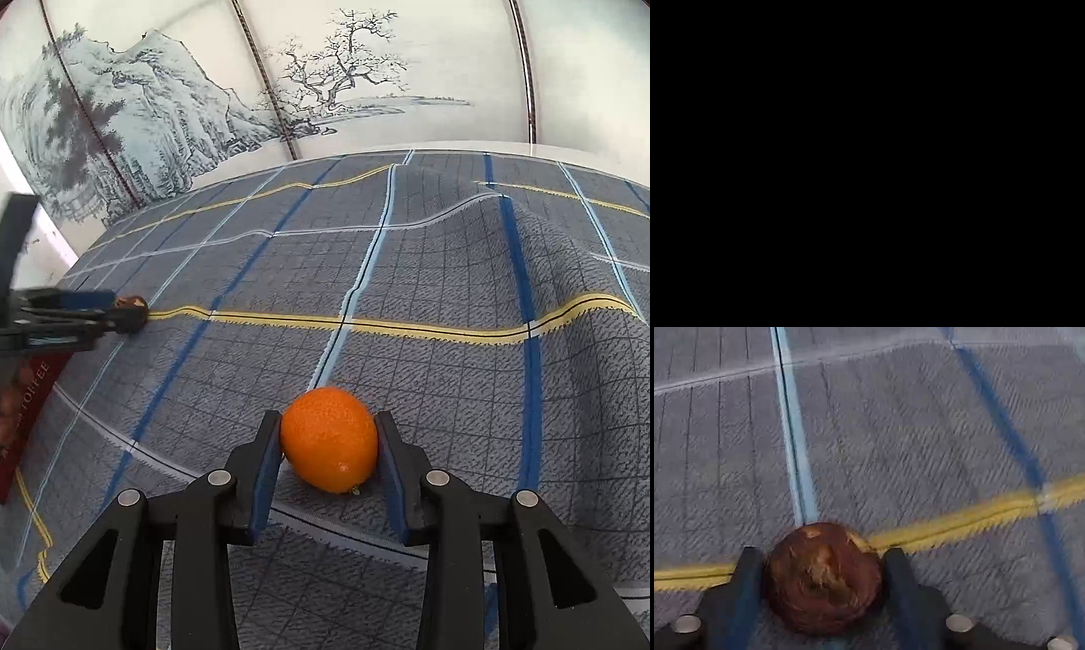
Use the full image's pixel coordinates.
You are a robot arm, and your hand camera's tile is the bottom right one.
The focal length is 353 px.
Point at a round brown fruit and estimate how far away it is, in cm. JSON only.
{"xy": [824, 579], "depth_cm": 10.5}
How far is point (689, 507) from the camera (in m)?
0.147
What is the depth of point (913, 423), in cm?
16.4
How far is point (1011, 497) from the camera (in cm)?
14.1
